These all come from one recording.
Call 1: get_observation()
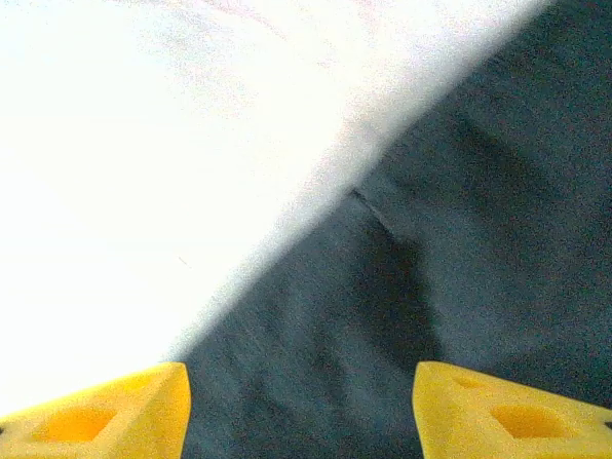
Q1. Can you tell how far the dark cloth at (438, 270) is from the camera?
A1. The camera is 17.0 cm from the dark cloth at (438, 270).

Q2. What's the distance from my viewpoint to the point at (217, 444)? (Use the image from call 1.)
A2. It's 17.9 cm away.

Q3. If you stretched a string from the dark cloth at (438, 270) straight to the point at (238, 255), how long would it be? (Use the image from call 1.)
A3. Roughly 8.4 cm.

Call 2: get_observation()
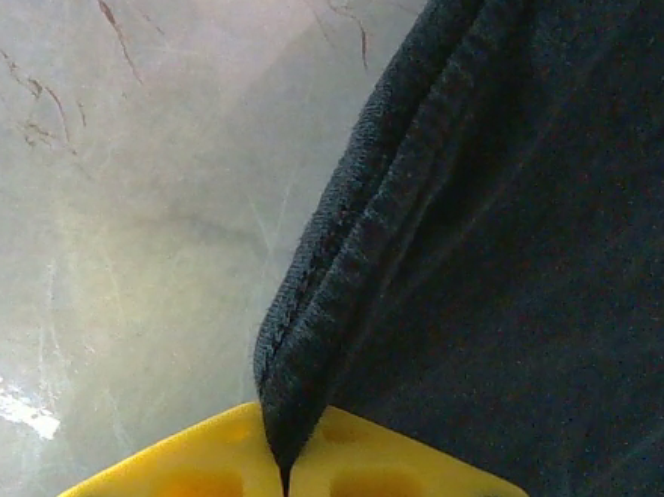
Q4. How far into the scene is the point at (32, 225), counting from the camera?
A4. Estimated at 8.9 cm.

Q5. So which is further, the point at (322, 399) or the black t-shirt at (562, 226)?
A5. Looks like the black t-shirt at (562, 226).

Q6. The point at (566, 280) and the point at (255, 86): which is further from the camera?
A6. Farther: the point at (566, 280)

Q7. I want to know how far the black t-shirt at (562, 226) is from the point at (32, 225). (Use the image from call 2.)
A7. I'd say 10.0 cm.

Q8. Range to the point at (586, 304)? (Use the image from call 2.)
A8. 13.7 cm or so.

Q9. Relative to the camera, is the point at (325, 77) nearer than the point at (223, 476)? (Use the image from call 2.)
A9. Nope

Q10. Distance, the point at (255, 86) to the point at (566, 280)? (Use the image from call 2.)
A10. roughly 8.0 cm

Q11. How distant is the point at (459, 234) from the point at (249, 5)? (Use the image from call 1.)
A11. Close to 11.6 cm.

